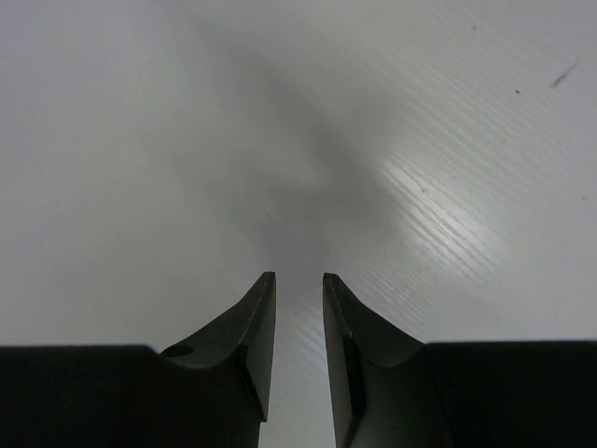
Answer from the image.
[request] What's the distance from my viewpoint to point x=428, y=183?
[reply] 0.18 metres
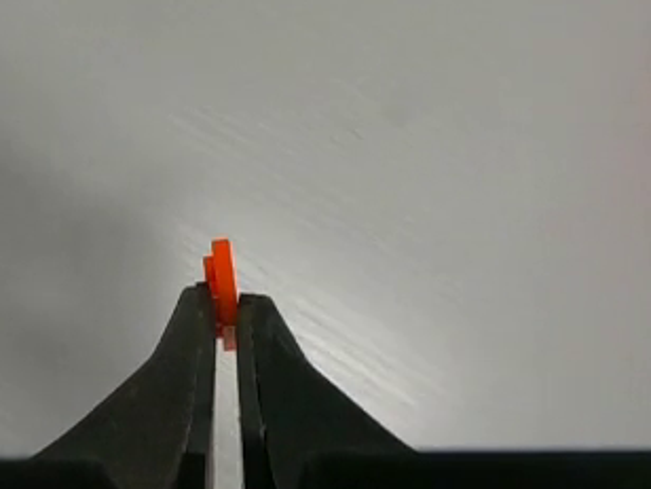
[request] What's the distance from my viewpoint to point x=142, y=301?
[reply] 0.29 metres
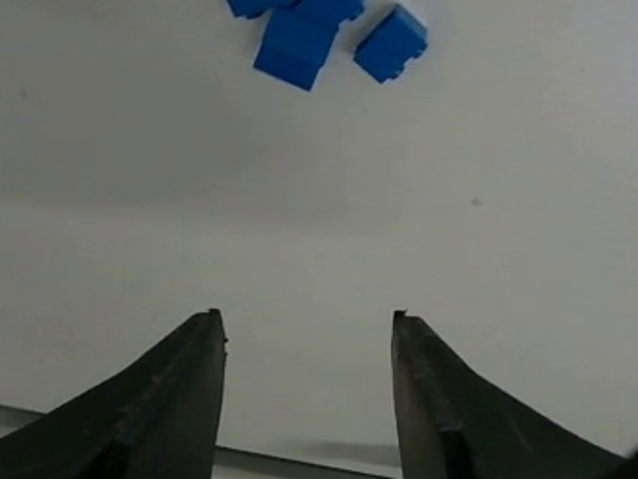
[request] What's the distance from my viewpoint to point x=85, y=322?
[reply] 0.27 metres
